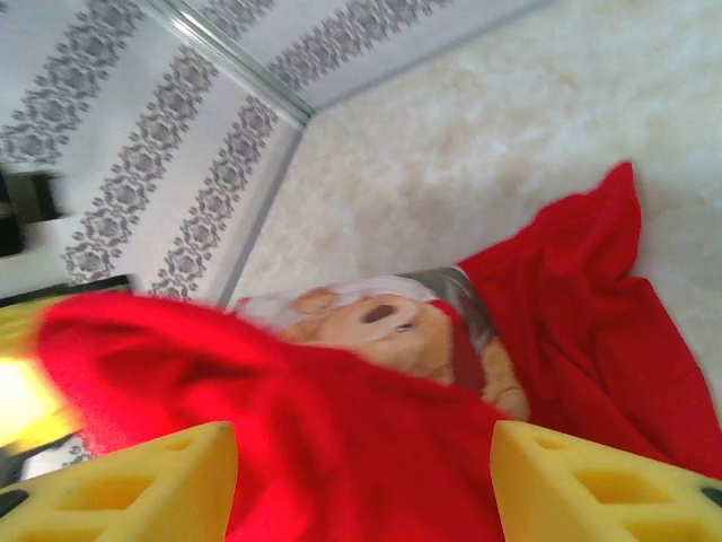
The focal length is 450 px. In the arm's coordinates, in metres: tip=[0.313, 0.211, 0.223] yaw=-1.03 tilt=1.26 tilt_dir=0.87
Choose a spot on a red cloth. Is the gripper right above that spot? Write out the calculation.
Red cloth: pixel (359, 452)
Spot straight below the gripper: (682, 540)
Offset right in the picture ≈ -0.025 m
Offset up in the picture ≈ 0.008 m
Picture right, in the arm's axes = (cos(yaw), sin(yaw)) = (cos(-1.03), sin(-1.03)) = (0.515, -0.857)
Picture up, in the arm's axes = (-sin(yaw), cos(yaw)) = (0.857, 0.515)
Move = offset right · picture right + offset up · picture up = -0.025 · (0.515, -0.857) + 0.008 · (0.857, 0.515) = (-0.006, 0.026) m
New position = tip + move = (0.313, 0.211) + (-0.006, 0.026) = (0.307, 0.237) m
Length of the move = √((-0.006)² + 0.026²) = 0.027 m
Lined up (within 0.02 m)? 0.027 ≥ 0.02, so no
